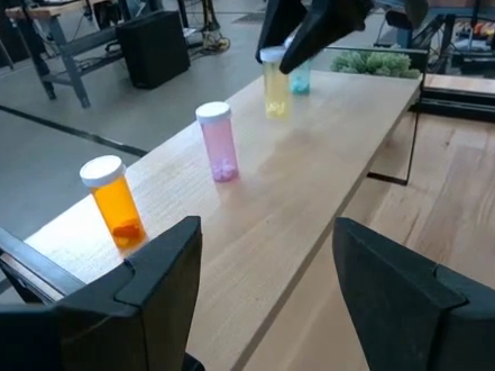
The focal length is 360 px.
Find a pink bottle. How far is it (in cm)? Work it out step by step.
Pixel: (212, 111)
Edge pixels: (211, 103), (230, 180)
Apparent span = √((230 − 211)² + (180 − 103)²) = 79 px
True span ≈ 6.5 cm
Distance from the camera = focal length × true span / apparent span = 360 × 6.5 / 79 = 29.6 cm
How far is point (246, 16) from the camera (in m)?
5.196
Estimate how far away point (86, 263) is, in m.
0.245
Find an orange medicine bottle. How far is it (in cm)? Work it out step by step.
Pixel: (102, 170)
Edge pixels: (100, 212), (132, 195)
Apparent span = √((132 − 100)² + (212 − 195)²) = 36 px
True span ≈ 2.3 cm
Distance from the camera = focal length × true span / apparent span = 360 × 2.3 / 36 = 23.0 cm
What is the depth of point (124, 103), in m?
3.186
